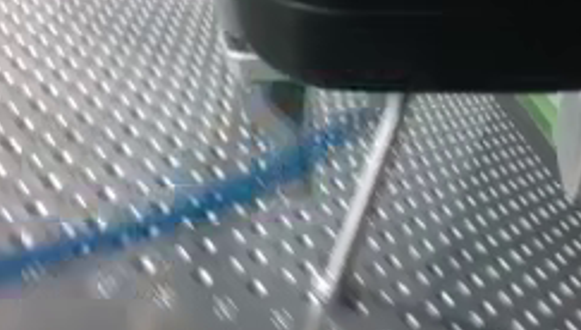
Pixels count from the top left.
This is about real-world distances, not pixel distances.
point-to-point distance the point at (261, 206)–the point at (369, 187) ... 8 centimetres
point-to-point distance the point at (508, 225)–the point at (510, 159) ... 11 centimetres
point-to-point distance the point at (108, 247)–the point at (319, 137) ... 17 centimetres
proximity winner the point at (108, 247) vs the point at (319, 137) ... the point at (108, 247)
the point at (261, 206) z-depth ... 32 centimetres
